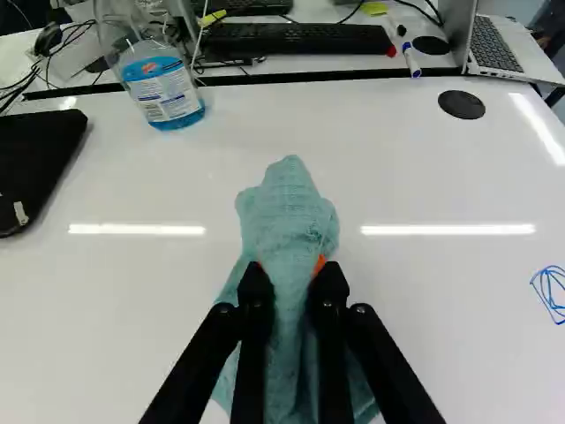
Is point 349,101 further back in the scene than point 412,392?
Answer: Yes.
Is point 508,260 further back in the scene than point 166,51?
Answer: No.
Is point 309,248 further back in the scene than point 485,85?
Answer: No.
what depth is point 205,140 at
Report lengths in cm.
Answer: 39.8
What distance separates point 205,140 from point 349,101 (cm)?
Answer: 29.9
